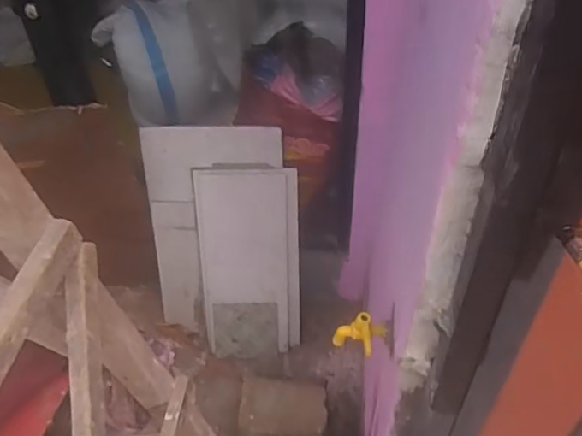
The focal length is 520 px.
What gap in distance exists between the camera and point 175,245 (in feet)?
5.35

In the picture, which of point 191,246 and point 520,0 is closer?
point 520,0

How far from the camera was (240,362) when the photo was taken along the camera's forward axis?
66.73 inches

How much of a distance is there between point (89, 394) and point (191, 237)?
94.1cm

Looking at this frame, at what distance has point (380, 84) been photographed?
3.982 feet

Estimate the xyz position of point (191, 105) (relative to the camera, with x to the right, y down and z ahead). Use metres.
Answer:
(-0.390, -0.440, 2.037)

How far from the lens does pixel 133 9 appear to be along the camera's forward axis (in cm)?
194.4

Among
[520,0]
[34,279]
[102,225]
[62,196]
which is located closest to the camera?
[520,0]

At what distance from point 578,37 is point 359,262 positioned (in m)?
1.36

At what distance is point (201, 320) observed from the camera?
170.7 cm

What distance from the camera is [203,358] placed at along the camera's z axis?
1698mm

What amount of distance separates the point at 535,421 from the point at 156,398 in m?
0.67

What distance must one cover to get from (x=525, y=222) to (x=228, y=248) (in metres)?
1.23

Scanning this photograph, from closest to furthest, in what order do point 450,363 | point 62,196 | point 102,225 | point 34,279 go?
point 450,363 < point 34,279 < point 62,196 < point 102,225

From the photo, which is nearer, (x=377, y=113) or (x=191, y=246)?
(x=377, y=113)

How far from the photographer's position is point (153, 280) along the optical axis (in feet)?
6.31

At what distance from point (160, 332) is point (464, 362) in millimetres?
1331

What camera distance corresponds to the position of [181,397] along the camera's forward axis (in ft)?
3.30

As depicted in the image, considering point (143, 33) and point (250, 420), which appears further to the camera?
point (143, 33)

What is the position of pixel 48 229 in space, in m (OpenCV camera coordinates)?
(-0.310, 0.015, 0.666)

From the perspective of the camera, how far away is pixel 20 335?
57.1cm

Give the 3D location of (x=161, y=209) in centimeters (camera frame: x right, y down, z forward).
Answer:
(-39.3, -2.7, 157.9)

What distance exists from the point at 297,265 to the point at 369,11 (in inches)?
30.60
